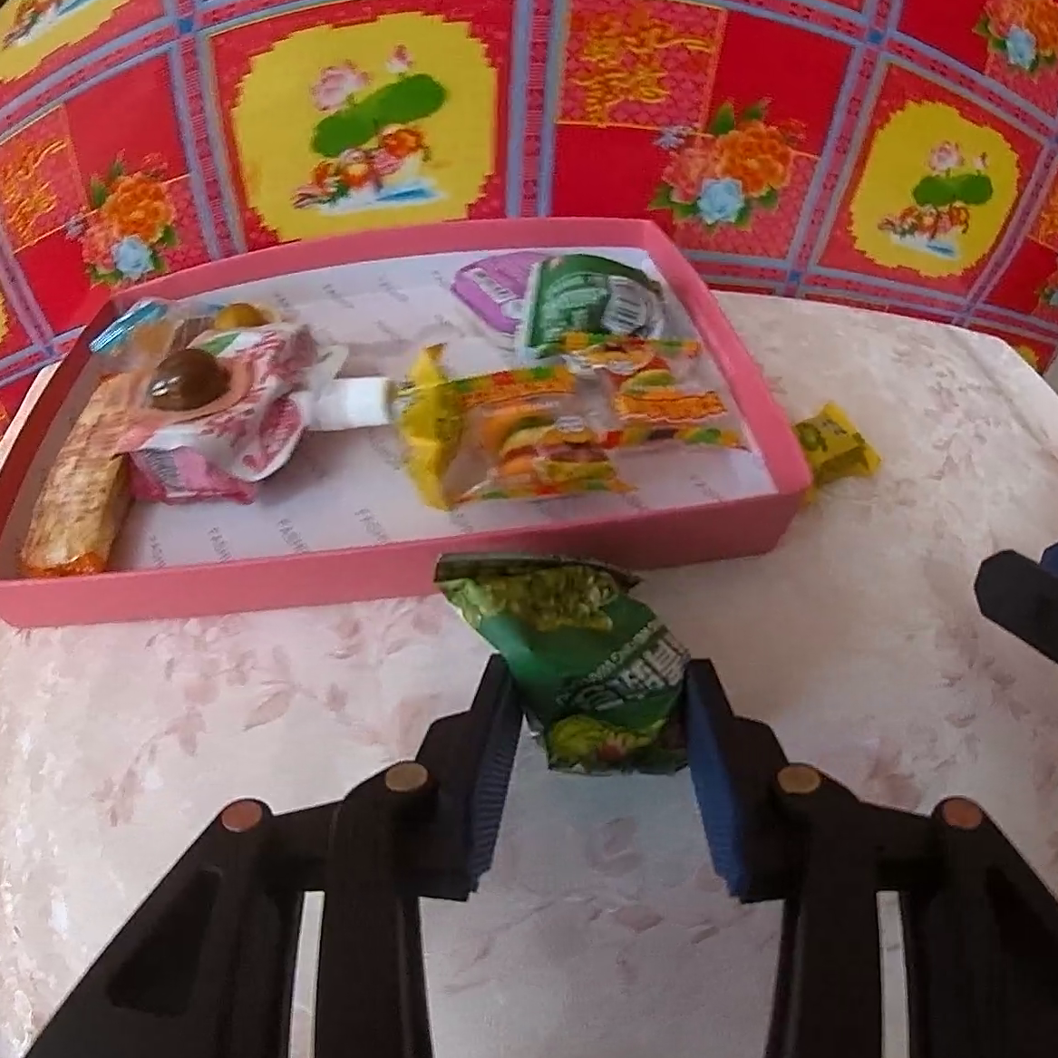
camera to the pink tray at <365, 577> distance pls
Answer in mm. 131 millimetres
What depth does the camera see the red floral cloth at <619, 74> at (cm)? 17.3 centimetres
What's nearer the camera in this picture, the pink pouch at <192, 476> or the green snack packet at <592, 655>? the green snack packet
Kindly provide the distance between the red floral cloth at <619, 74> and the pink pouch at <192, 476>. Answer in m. 0.221 metres
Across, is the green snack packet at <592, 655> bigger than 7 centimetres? no
